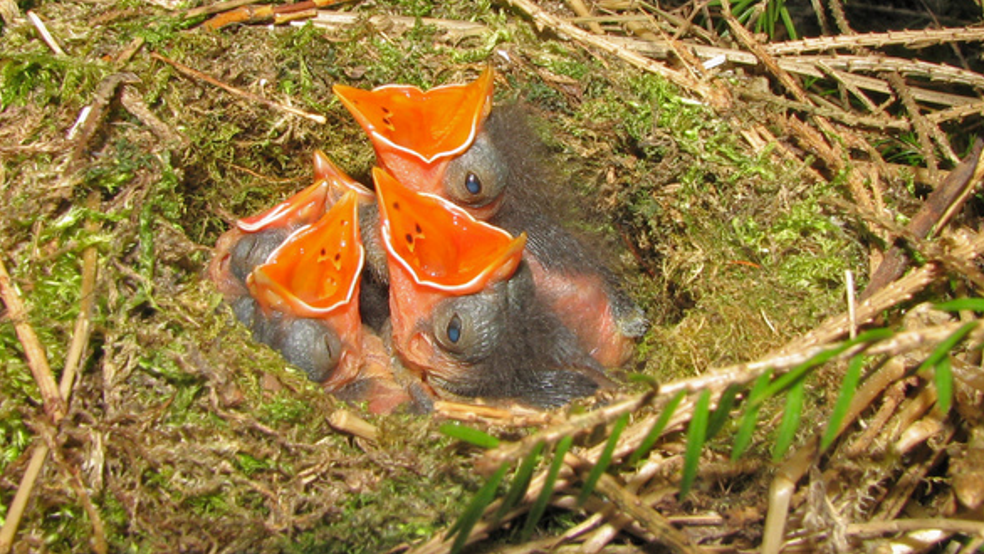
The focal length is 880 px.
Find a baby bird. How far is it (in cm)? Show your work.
Position in the image: (311, 291)
Endpoints: (274, 207), (375, 412)
Size in pixels = sqrt((375 - 274)^2 + (412 - 207)^2) = 229 px
Actual size ≈ 4.3 cm
Distance from the camera = focal length * actual size / size in pixels = 880 * 4.3 / 229 = 16.5 cm
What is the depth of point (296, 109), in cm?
16.4
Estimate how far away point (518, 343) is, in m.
0.17
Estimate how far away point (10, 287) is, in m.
0.12
